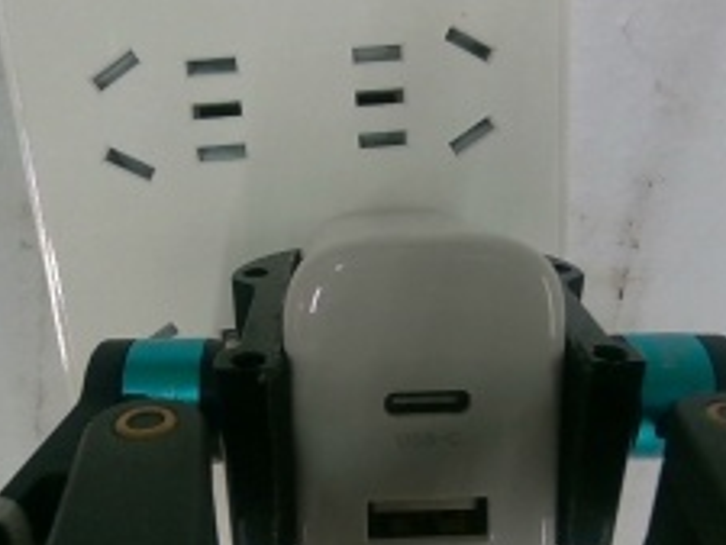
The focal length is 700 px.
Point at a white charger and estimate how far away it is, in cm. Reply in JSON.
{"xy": [424, 320], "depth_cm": 8.3}
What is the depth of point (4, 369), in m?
0.145
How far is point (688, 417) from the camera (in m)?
0.073
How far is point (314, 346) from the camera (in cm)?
8.3
